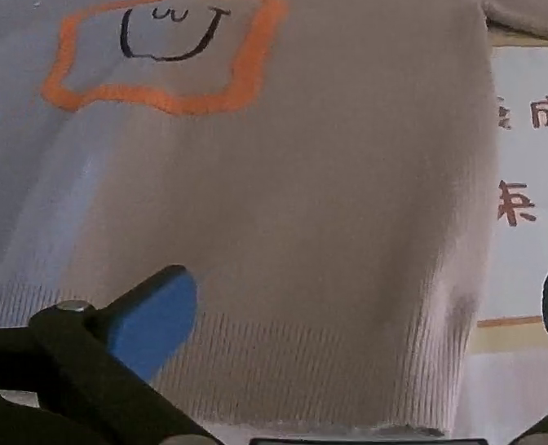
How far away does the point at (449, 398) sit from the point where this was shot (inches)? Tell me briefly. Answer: Estimated at 8.0 in.
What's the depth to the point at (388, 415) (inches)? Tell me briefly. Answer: It's 7.6 in away.
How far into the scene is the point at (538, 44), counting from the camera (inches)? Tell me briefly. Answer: The camera is 13.1 in from the point at (538, 44).
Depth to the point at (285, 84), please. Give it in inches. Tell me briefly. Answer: About 12.3 in.
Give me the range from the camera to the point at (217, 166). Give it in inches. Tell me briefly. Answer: Roughly 11.0 in from the viewpoint.
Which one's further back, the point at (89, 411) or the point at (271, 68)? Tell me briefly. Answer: The point at (271, 68), it's more distant.
